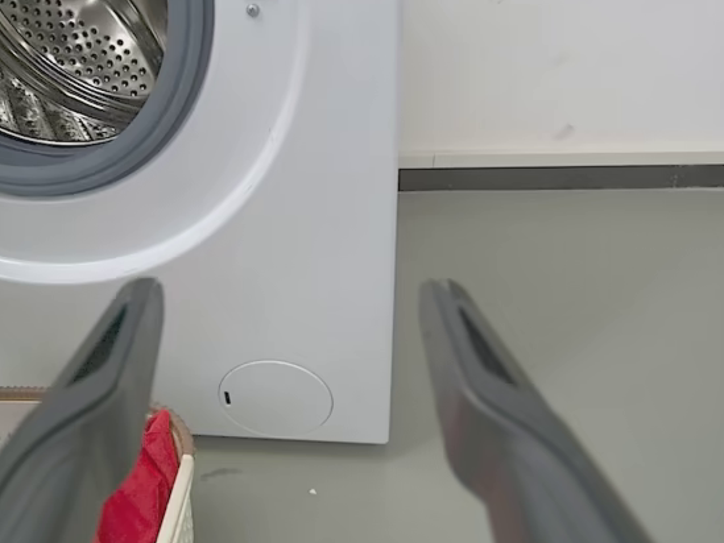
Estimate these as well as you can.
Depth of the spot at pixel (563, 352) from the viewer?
Roughly 84 centimeters from the viewpoint.
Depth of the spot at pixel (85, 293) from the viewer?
Roughly 57 centimeters from the viewpoint.
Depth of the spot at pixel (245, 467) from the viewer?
Roughly 69 centimeters from the viewpoint.
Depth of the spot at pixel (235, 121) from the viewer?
Roughly 49 centimeters from the viewpoint.
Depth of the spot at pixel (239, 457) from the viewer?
Roughly 70 centimeters from the viewpoint.
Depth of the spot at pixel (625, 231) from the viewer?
Roughly 107 centimeters from the viewpoint.
